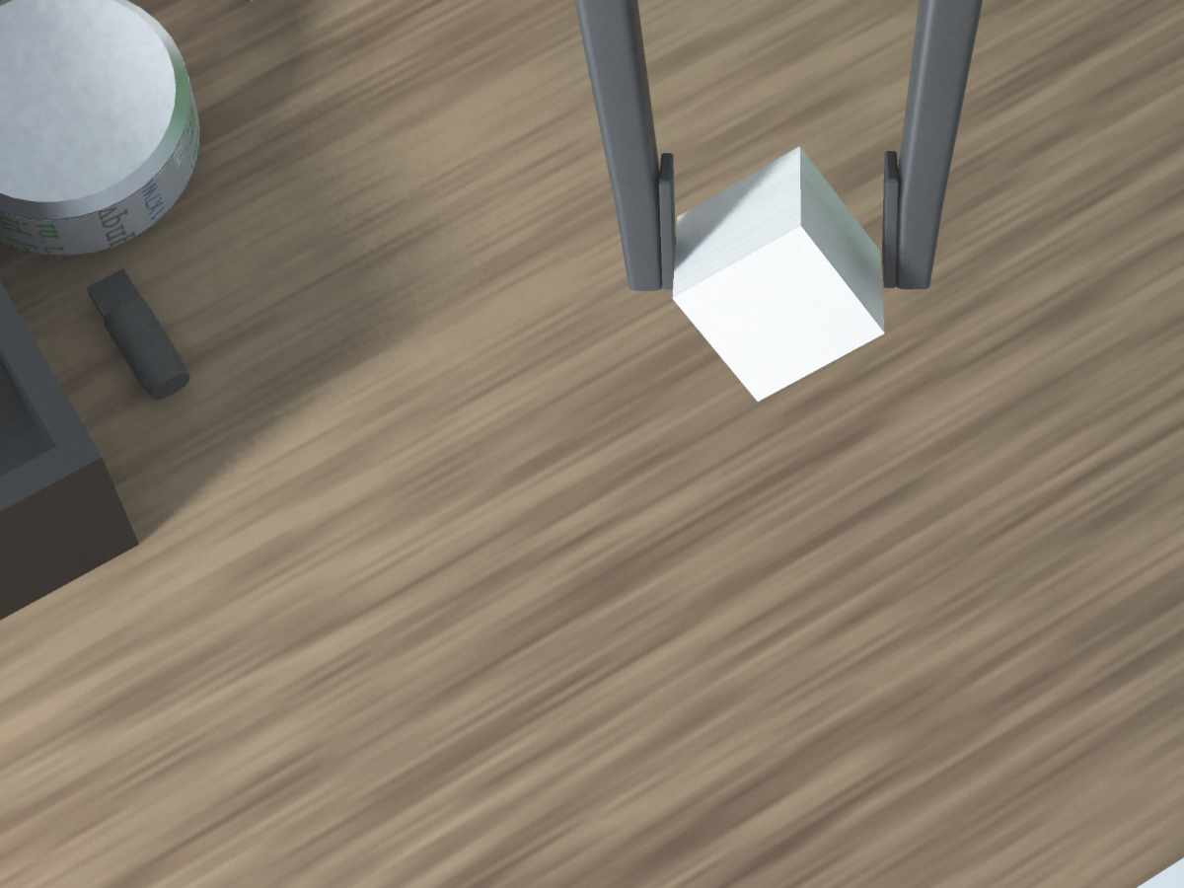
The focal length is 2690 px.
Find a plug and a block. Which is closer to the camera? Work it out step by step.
Plug: pixel (139, 335), depth ≈ 85.7 cm
Block: pixel (778, 274), depth ≈ 50.6 cm
Comparison: 50.6 < 85.7
Answer: block
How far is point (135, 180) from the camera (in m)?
0.85
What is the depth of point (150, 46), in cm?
87.1
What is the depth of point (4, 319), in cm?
79.1
